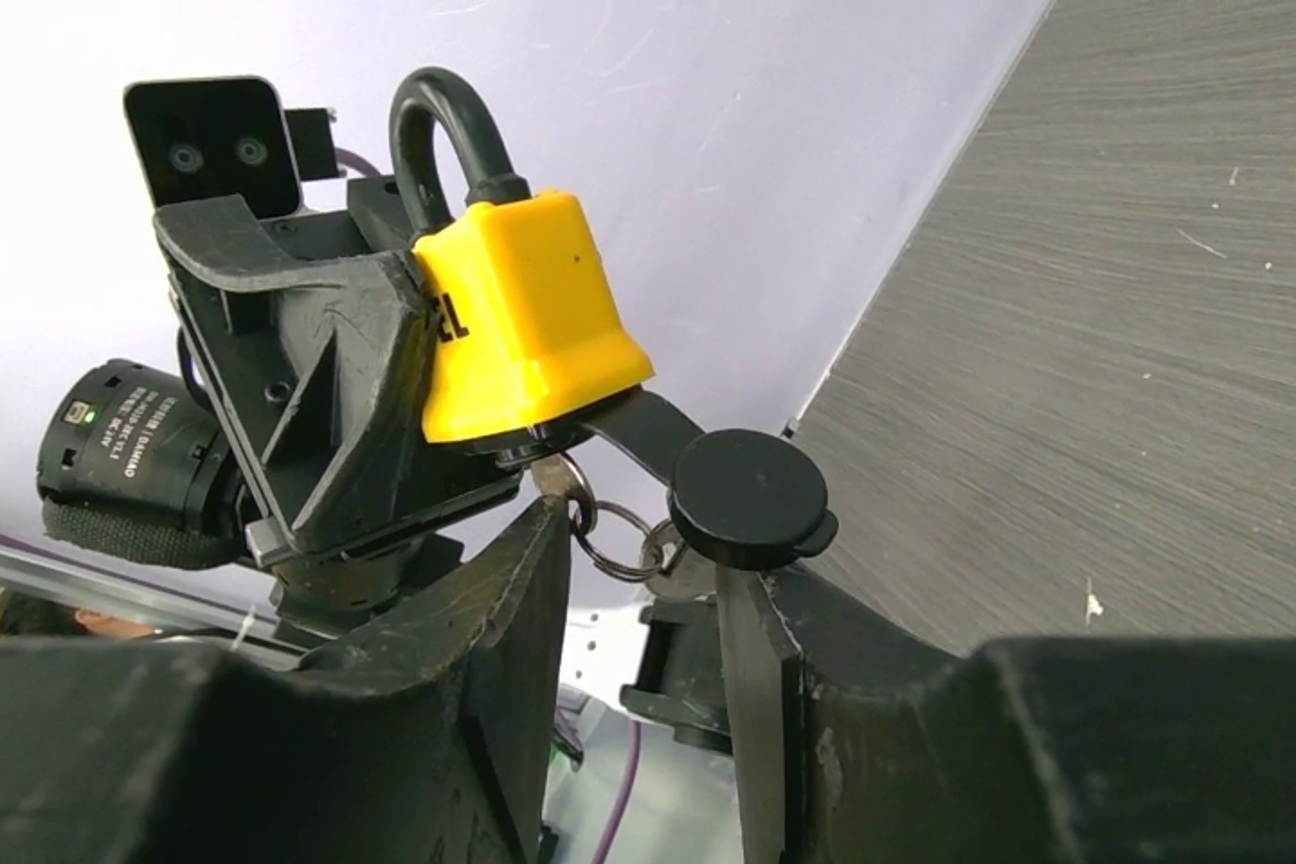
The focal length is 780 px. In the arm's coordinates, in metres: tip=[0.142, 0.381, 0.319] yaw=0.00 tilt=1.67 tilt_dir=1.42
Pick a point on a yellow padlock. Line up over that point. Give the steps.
Yellow padlock: pixel (539, 355)
Where the gripper would land: (641, 522)
Gap right in the image: about 0.025 m, after correcting for the viewing angle (in raw pixels, the point is left of the landing spot)
Gap up in the image: about -0.003 m
Image right, in the arm's axes = (cos(yaw), sin(yaw)) = (cos(0.00), sin(0.00)) = (1.000, 0.000)
Image up, in the arm's axes = (-sin(yaw), cos(yaw)) = (0.000, 1.000)
Move = gap right * image right + gap up * image up = 0.025 * (1.000, 0.000) + (-0.003) * (0.000, 1.000) = (0.025, -0.003) m
New position = tip + move = (0.142, 0.381) + (0.025, -0.003) = (0.167, 0.378) m
Distance to move = sqrt(0.025^2 + (-0.003)^2) = 0.025 m
Lined up before moving (within 0.02 m)? 0.025 >= 0.02, so no
